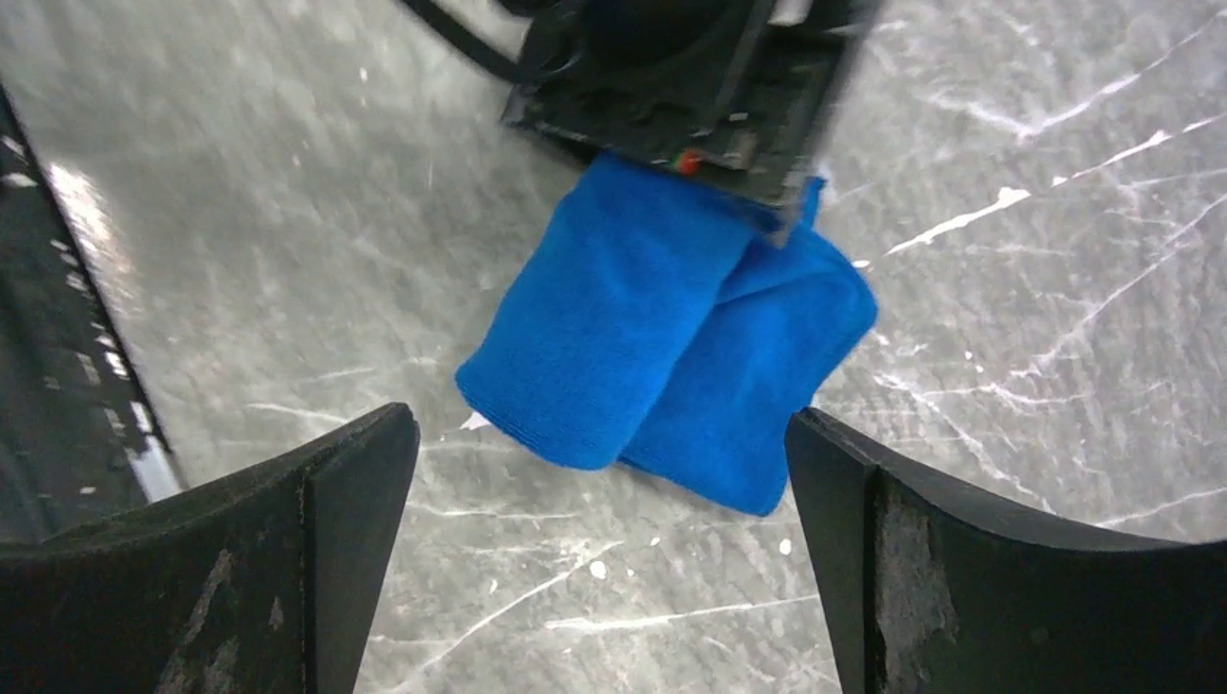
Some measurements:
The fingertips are 130 millimetres off the table.
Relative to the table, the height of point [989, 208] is 0 millimetres.
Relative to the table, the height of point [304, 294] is 0 millimetres.
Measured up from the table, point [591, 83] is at 94 millimetres.
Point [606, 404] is 75 millimetres above the table.
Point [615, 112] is 96 millimetres above the table.
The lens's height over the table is 275 millimetres.
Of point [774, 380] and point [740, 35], point [774, 380] is lower.
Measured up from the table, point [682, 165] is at 105 millimetres.
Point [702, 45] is 118 millimetres above the table.
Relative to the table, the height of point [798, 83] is 120 millimetres.
